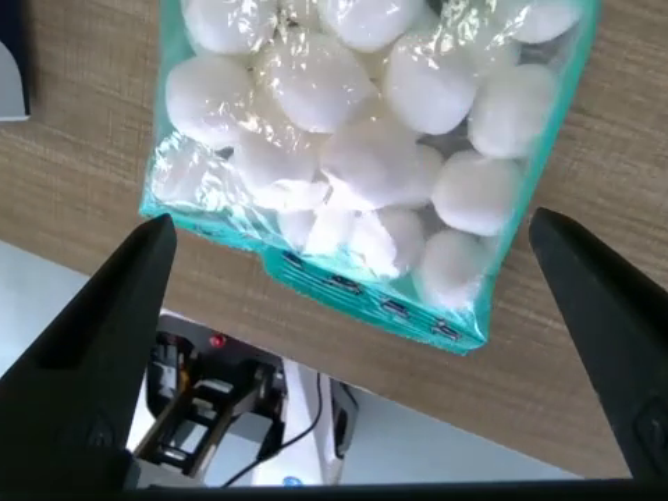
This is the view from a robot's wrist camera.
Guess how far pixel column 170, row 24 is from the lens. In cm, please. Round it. approximately 14 centimetres
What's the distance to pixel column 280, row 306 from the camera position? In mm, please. approximately 203 millimetres
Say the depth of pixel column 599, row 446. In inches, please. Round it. approximately 8 inches
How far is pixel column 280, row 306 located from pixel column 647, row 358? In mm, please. approximately 146 millimetres
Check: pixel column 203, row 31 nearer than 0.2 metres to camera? yes
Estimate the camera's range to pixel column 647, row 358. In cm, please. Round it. approximately 8 centimetres
